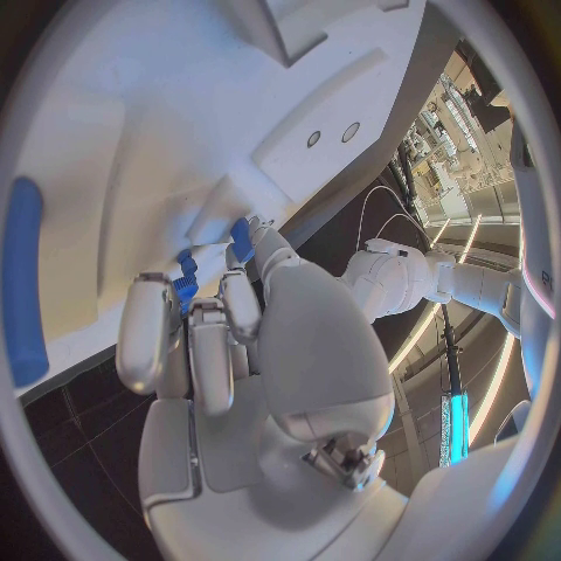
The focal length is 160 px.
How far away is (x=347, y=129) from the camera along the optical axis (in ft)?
0.350

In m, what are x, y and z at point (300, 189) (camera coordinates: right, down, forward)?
(0.028, -0.081, 0.164)

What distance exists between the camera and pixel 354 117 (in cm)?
9.6

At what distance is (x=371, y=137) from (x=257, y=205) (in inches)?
6.82

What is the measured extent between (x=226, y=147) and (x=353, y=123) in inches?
4.50

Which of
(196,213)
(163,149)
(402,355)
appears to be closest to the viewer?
(163,149)

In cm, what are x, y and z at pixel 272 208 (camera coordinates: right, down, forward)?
(-0.3, -6.3, 16.7)

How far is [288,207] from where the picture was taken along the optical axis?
197 millimetres

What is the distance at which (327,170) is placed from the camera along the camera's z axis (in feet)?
0.546

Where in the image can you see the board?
(177, 117)

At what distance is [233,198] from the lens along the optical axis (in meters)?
0.107

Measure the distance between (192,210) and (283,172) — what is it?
72mm

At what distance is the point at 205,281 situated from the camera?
222 millimetres

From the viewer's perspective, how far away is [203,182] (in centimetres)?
8.0

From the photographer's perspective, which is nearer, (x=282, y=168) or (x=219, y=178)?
(x=219, y=178)

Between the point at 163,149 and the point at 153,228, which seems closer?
the point at 163,149

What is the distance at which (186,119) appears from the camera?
4.5cm
